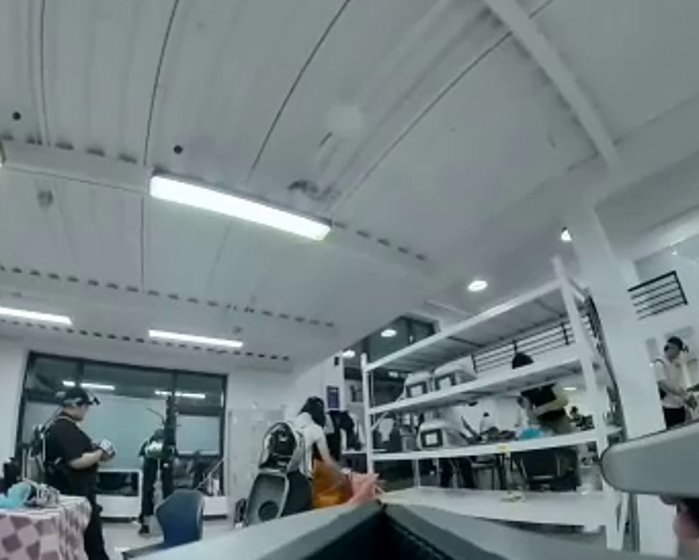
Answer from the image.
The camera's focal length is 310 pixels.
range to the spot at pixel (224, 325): 4371 mm
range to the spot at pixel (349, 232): 2885 mm
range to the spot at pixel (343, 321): 4603 mm
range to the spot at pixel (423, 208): 2659 mm
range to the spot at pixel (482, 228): 2832 mm
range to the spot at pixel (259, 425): 4835 mm
